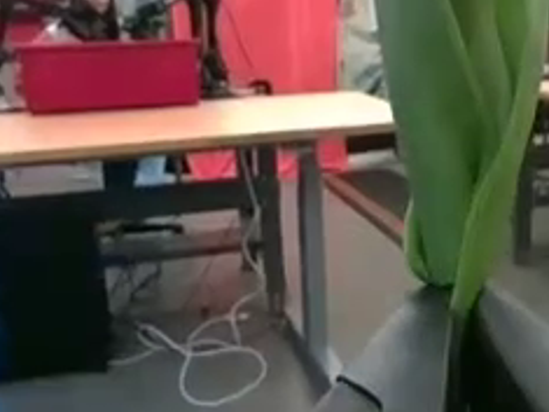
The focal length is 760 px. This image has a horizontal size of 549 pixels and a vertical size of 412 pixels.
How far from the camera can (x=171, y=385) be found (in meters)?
2.567

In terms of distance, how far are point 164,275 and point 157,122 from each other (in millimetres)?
1420

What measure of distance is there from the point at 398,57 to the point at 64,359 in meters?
2.771

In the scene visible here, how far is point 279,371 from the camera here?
2.586 meters

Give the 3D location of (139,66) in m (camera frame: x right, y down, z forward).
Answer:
(-0.415, -0.440, 2.476)

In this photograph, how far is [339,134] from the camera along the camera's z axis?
2.026 m

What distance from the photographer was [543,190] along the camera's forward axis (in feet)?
11.644

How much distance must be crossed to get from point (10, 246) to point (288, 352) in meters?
0.984

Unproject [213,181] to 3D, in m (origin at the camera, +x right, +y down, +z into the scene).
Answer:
(-0.208, -0.090, 2.819)

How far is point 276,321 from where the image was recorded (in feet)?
9.779

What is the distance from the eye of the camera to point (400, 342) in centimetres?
8.3

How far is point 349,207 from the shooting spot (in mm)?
4740

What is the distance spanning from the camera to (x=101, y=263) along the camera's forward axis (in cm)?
267.2

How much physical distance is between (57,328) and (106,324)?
0.515 ft

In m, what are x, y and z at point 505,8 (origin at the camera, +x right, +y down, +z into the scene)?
(0.032, -0.027, 0.101)

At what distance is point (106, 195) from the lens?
2.640 m
